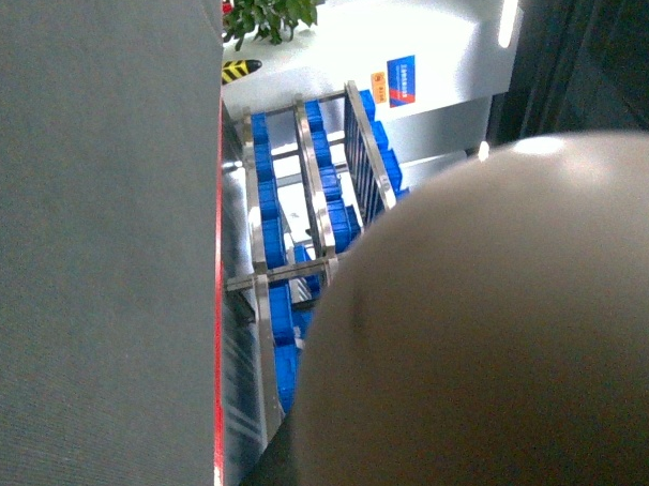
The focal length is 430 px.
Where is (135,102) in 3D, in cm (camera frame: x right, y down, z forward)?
(-25.0, -18.6, 57.7)

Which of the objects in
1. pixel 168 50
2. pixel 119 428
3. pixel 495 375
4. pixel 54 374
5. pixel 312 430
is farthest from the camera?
pixel 168 50

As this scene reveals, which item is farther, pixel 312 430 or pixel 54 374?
pixel 54 374

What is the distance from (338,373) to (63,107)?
43.3cm

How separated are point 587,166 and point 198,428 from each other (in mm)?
541

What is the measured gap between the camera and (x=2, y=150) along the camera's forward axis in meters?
0.315

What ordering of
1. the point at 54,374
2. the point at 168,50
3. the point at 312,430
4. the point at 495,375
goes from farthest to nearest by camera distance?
the point at 168,50
the point at 54,374
the point at 312,430
the point at 495,375

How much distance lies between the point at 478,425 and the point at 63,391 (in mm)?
337

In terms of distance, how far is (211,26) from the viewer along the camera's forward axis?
117.0 centimetres

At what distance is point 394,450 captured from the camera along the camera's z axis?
2.81 inches

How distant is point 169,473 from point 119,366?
0.429 feet

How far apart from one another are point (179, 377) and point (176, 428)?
2.36 inches

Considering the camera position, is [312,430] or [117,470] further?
[117,470]

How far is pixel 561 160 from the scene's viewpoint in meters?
0.080

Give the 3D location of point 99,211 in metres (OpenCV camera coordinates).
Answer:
(-0.219, -0.031, 0.421)

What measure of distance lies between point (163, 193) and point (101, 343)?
0.272 m

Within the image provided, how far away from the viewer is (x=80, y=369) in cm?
33.7

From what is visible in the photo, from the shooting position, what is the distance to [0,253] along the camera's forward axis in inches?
11.39

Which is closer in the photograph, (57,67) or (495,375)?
(495,375)

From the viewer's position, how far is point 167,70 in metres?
0.738

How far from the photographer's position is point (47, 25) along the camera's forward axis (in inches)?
16.32

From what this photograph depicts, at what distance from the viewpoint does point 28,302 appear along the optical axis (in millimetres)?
301

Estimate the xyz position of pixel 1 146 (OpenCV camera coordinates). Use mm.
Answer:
(-234, -70, 315)
